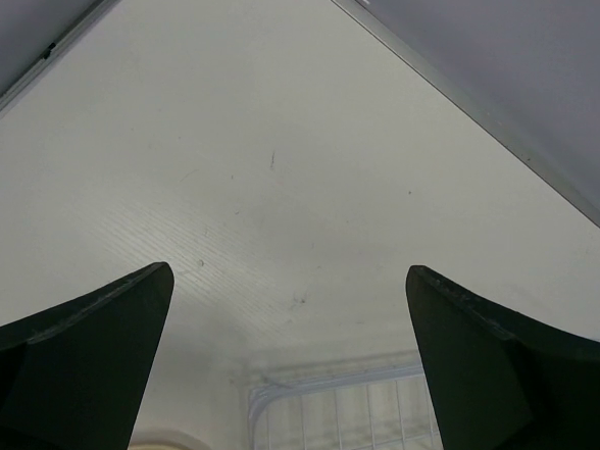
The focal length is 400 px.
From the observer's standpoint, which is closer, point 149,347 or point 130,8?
point 149,347

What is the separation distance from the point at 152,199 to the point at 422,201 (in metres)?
0.27

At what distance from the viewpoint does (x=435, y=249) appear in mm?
411

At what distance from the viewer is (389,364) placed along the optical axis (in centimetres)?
37.4

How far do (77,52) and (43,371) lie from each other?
34.7cm

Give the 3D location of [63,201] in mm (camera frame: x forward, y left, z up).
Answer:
(317, 188, 19)

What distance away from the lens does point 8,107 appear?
0.32 m

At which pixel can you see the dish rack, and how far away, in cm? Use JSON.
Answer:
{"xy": [340, 422], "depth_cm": 35.1}

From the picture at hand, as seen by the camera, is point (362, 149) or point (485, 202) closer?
point (362, 149)

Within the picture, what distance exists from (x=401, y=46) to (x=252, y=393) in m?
0.39

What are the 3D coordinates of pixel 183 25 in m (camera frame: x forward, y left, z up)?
(0.372, 0.110, 0.188)

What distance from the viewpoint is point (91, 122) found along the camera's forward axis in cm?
33.4

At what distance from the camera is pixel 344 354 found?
36.3cm

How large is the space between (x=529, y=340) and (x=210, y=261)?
29.3cm

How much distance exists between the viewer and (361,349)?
1.210ft

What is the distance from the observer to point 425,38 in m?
0.45

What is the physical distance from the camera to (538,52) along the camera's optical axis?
0.39m

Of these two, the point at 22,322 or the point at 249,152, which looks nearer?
the point at 22,322
